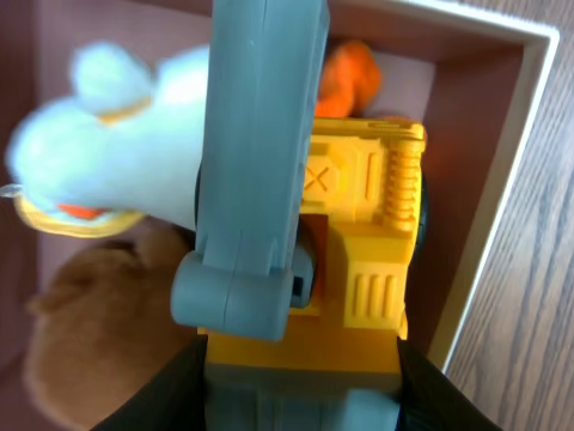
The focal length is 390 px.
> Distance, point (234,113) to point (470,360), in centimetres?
roughly 23.5 centimetres
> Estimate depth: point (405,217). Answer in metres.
roughly 0.080 metres
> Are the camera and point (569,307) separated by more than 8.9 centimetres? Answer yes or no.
yes
